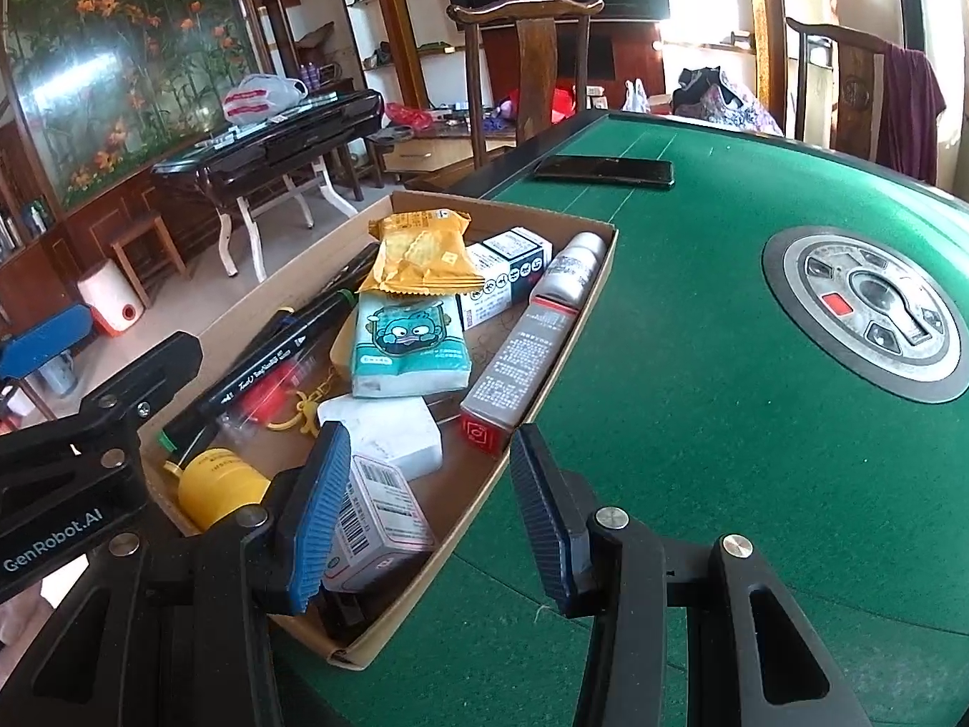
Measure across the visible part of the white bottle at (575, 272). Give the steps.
Actual span ≈ 2.8 cm
Edges: (552, 261), (594, 282)
Span in pixels = √((594 - 552)² + (282 - 261)²) = 47 px
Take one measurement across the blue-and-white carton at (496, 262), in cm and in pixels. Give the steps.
Actual span ≈ 4.6 cm
Edges: (485, 239), (516, 302)
Span in pixels = √((516 - 485)² + (302 - 239)²) = 70 px
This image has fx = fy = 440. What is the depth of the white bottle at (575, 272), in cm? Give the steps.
Depth = focal length · actual span / span in pixels = 440 · 2.8 / 47 = 26.2 cm
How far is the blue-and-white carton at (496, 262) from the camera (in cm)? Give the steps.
Depth = focal length · actual span / span in pixels = 440 · 4.6 / 70 = 28.9 cm
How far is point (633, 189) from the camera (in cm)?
41.4
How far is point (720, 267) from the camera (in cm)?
28.4
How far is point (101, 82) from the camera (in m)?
1.88
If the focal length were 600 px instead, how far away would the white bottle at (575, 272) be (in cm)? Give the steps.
Depth = focal length · actual span / span in pixels = 600 · 2.8 / 47 = 35.7 cm
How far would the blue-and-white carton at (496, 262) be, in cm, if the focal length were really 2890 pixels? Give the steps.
Depth = focal length · actual span / span in pixels = 2890 · 4.6 / 70 = 189.9 cm
